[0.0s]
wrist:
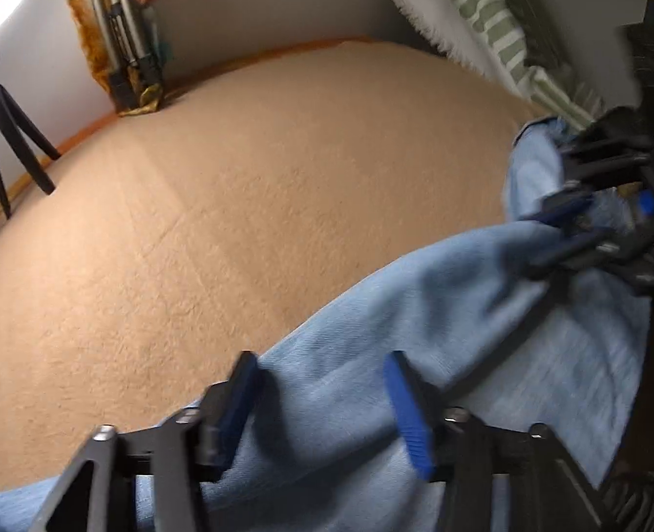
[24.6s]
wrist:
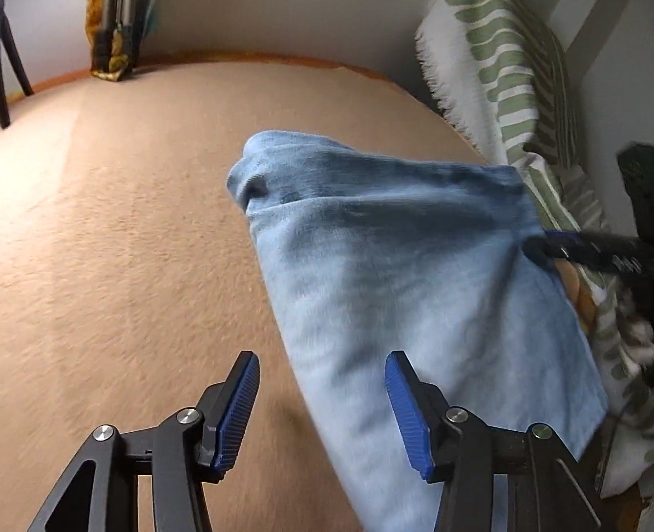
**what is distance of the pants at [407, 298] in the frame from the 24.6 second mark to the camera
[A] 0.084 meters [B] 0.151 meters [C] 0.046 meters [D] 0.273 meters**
[B] 0.151 meters

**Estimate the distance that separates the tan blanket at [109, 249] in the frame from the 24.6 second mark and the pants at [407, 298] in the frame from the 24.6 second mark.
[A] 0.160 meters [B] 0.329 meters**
[A] 0.160 meters

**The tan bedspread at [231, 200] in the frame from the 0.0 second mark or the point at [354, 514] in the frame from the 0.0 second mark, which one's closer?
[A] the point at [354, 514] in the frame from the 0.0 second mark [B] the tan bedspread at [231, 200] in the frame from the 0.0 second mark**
[A] the point at [354, 514] in the frame from the 0.0 second mark

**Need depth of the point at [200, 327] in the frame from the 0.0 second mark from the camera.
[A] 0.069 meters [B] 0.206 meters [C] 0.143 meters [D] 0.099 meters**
[C] 0.143 meters

